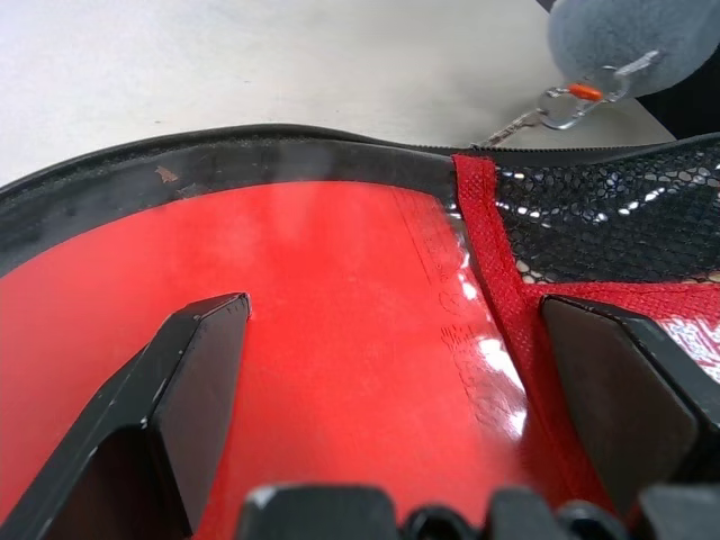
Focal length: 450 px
Give me the depth of the point at (179, 415). Round it.
Answer:
It's about 0.07 m away.
Can you tell how far the point at (192, 204) is from the camera? Round it.
Answer:
Looks like 0.13 m.
How far does the camera sit from the point at (511, 252)? Round it.
Answer:
Around 0.12 m.
What's the distance to the point at (381, 410) from the camera position? Round it.
Answer:
Depth: 0.10 m.
Quick one: depth of the point at (674, 203)? Round it.
Answer:
Maybe 0.13 m.
For this image, determine the depth of the point at (645, 248). Round it.
Answer:
The depth is 0.12 m.
